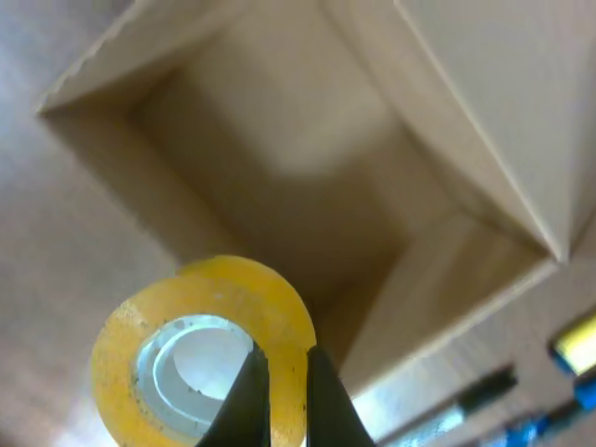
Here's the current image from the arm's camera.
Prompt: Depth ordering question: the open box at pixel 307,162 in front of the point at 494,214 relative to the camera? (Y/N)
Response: N

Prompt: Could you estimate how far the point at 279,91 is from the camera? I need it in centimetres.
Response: 25.0

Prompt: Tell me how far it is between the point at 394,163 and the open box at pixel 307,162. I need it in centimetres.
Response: 5.7

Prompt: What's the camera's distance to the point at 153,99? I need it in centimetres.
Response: 24.8

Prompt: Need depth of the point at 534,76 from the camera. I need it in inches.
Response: 7.0

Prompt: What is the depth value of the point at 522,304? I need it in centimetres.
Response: 29.8

